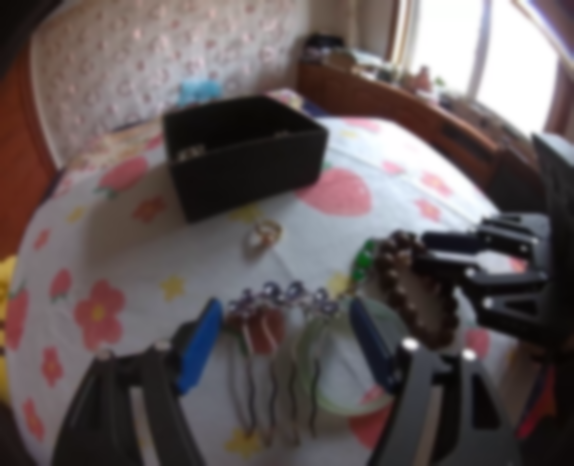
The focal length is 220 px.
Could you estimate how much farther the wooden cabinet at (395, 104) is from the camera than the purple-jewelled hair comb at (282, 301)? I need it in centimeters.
96
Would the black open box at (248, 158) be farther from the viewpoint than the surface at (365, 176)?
nope
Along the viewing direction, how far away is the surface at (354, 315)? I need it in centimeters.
11
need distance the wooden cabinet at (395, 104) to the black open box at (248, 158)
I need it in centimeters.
144
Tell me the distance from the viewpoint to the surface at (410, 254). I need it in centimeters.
16
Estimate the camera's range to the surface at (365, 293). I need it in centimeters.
14
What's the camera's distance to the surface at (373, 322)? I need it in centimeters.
9
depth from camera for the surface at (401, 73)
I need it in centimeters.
115
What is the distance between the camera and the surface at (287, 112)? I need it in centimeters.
20
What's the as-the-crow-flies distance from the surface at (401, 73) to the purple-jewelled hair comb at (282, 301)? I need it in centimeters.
193
